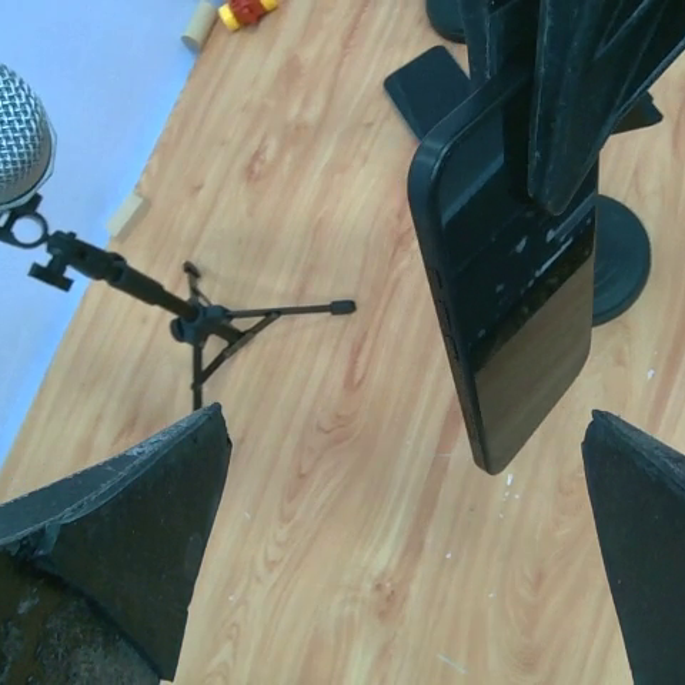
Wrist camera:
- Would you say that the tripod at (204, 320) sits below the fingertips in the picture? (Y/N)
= N
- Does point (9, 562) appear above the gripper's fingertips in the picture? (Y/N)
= N
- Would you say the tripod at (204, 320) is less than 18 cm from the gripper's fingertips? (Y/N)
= N
